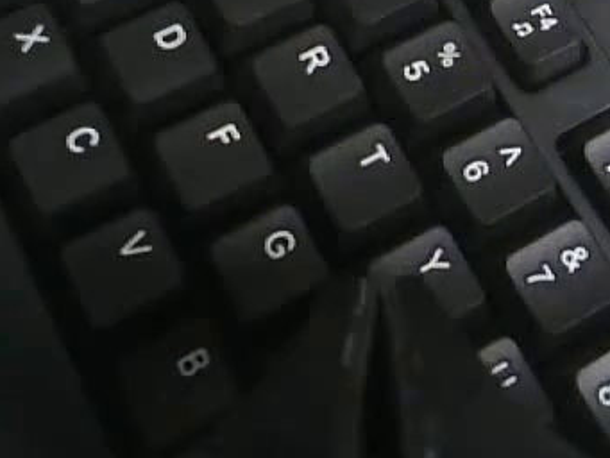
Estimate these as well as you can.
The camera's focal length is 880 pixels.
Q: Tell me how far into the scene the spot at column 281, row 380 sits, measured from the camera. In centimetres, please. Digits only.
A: 8.8
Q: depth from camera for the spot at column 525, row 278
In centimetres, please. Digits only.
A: 13.3
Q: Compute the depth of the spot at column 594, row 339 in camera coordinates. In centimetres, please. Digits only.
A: 13.3
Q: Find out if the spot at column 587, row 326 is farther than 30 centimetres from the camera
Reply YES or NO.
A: NO
